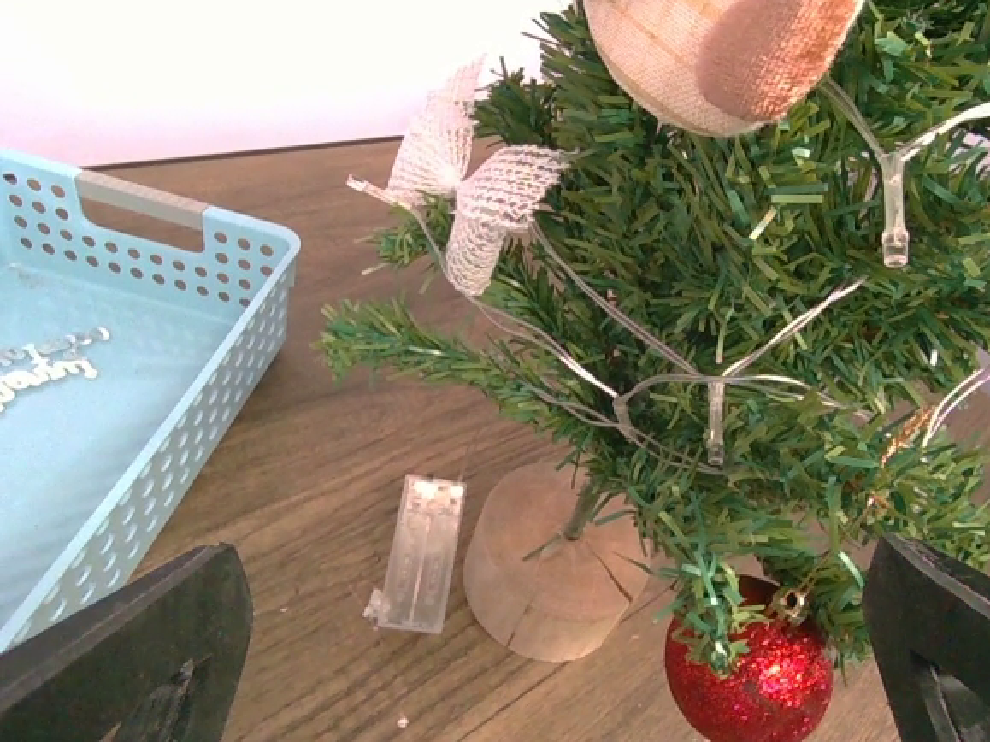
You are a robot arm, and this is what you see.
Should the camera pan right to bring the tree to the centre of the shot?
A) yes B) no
A
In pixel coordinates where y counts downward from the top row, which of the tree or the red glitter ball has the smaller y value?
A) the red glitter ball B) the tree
B
